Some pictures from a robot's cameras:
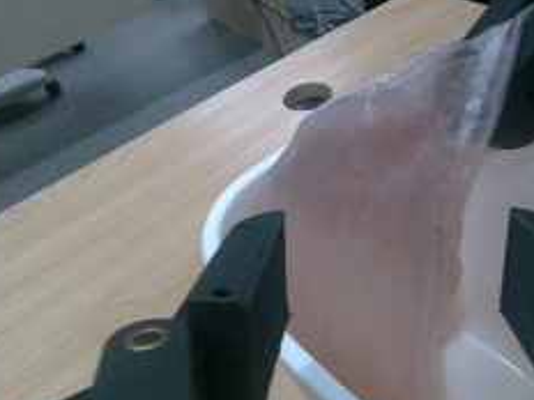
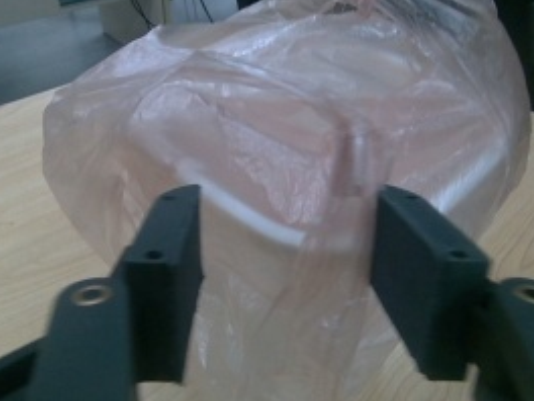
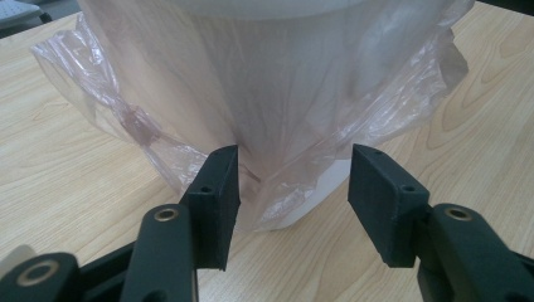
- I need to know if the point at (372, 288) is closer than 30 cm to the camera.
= yep
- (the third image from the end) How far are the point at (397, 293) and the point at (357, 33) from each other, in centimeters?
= 49.8
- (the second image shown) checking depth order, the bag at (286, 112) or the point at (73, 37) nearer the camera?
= bag at (286, 112)
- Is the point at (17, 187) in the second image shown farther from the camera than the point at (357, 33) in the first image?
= nope
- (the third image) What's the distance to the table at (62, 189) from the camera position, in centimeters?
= 20.4
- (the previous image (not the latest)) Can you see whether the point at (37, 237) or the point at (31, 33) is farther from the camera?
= point at (31, 33)
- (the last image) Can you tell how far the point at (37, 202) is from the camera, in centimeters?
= 19.8
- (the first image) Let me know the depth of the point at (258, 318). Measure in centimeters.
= 7.9
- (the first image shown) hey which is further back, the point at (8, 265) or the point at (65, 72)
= point at (65, 72)
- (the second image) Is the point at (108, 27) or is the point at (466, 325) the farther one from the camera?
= point at (108, 27)
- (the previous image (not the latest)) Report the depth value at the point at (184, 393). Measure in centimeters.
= 24.0
